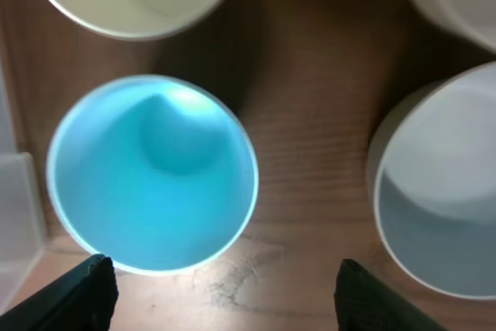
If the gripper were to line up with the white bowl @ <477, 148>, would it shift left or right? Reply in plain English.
In the photo, the white bowl @ <477, 148> is found to the right of the gripper.
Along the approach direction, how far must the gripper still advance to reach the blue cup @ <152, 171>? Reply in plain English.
Only counting the approach direction, the blue cup @ <152, 171> is forward of the fingertip plane by 4.4 in.
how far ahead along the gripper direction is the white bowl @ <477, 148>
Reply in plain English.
In the pointing direction, the distance still to close between the jaws and the white bowl @ <477, 148> is 4.7 in.
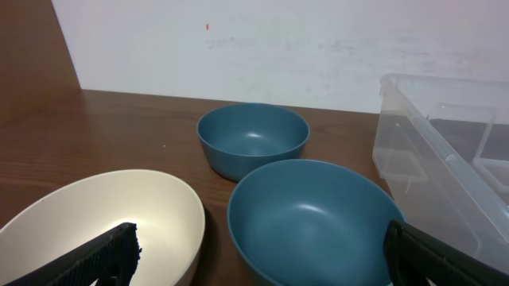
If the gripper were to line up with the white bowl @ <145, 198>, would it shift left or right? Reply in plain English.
In the photo, the white bowl @ <145, 198> is found to the left of the gripper.
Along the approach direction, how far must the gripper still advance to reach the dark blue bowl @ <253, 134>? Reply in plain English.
Only counting the approach direction, the dark blue bowl @ <253, 134> is forward of the fingertip plane by 14.0 in.
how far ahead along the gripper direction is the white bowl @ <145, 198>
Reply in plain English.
In the pointing direction, the distance still to close between the jaws and the white bowl @ <145, 198> is 6.5 in.
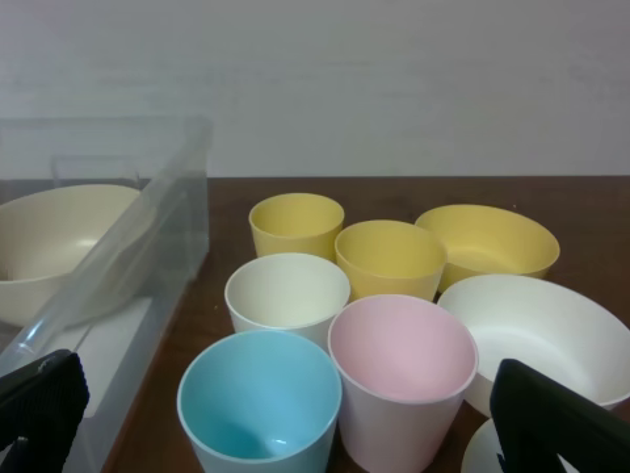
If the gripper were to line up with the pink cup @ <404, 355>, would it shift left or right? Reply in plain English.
In the photo, the pink cup @ <404, 355> is found to the right of the gripper.
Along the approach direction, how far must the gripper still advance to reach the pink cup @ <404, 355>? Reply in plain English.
Only counting the approach direction, the pink cup @ <404, 355> is forward of the fingertip plane by 5.3 in.
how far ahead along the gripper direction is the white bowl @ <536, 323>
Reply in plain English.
In the pointing direction, the distance still to close between the jaws and the white bowl @ <536, 323> is 7.7 in.
